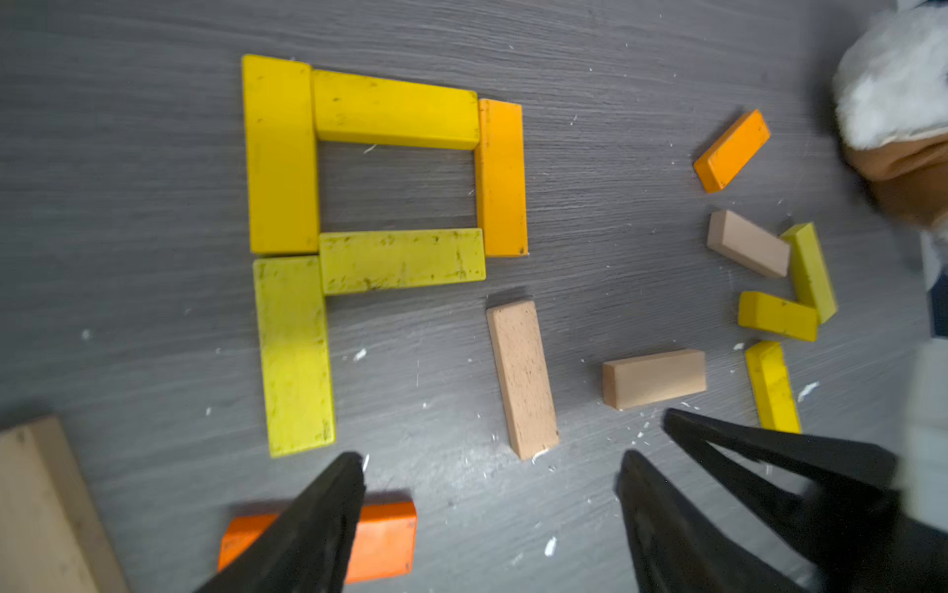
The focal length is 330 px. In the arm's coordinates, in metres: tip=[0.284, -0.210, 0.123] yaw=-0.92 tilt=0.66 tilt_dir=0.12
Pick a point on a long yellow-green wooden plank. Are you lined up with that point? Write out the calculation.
Long yellow-green wooden plank: at (376, 260)
Going straight down, the gripper lands at: (415, 392)
Gap right in the picture ~ -0.024 m
Gap up in the picture ~ 0.070 m
Picture right, in the arm's axes = (cos(yaw), sin(yaw)) = (cos(-0.92), sin(-0.92)) = (0.606, -0.796)
Picture up, in the arm's axes = (-sin(yaw), cos(yaw)) = (0.796, 0.606)
Move = gap right * picture right + gap up * picture up = -0.024 * (0.606, -0.796) + 0.070 * (0.796, 0.606) = (0.041, 0.062) m
New position = tip + move = (0.284, -0.210) + (0.041, 0.062) = (0.325, -0.148) m
Length of the move = sqrt(0.041**2 + 0.062**2) = 0.074 m
Lined up (within 0.02 m)? 0.074 >= 0.02, so no
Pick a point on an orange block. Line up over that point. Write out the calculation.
Orange block: at (719, 165)
Going straight down, the gripper lands at: (415, 392)
Gap right in the picture ~ 0.249 m
Gap up in the picture ~ 0.160 m
Picture right, in the arm's axes = (cos(yaw), sin(yaw)) = (cos(-0.92), sin(-0.92)) = (0.606, -0.796)
Picture up, in the arm's axes = (-sin(yaw), cos(yaw)) = (0.796, 0.606)
Move = gap right * picture right + gap up * picture up = 0.249 * (0.606, -0.796) + 0.160 * (0.796, 0.606) = (0.278, -0.101) m
New position = tip + move = (0.284, -0.210) + (0.278, -0.101) = (0.562, -0.311) m
Length of the move = sqrt(0.278**2 + (-0.101)**2) = 0.296 m
Lined up before moving (within 0.02 m)? 0.296 >= 0.02, so no
